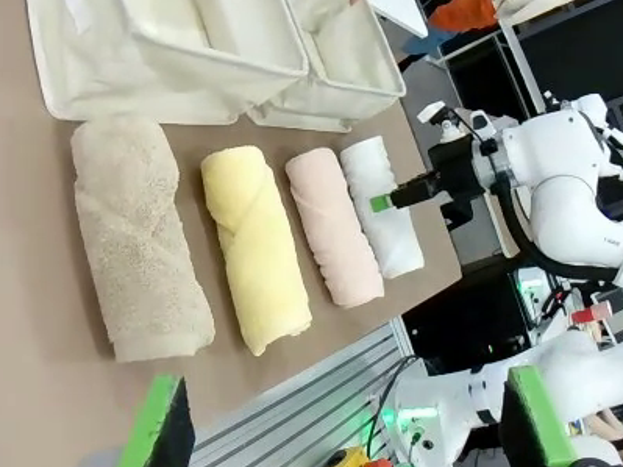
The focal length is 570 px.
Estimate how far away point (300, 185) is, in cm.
74.6
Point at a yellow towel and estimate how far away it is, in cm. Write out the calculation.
Position in the image: (241, 191)
Edge pixels: (230, 148), (281, 337)
Apparent size = √((281 - 230)² + (337 - 148)²) = 196 px
Real size ≈ 20.5 cm
Distance from the camera = focal length · real size / apparent size = 570 · 20.5 / 196 = 59.6 cm
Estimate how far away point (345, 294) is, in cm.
75.2
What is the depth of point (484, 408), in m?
1.006
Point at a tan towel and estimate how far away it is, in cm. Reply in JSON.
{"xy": [150, 297], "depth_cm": 42.2}
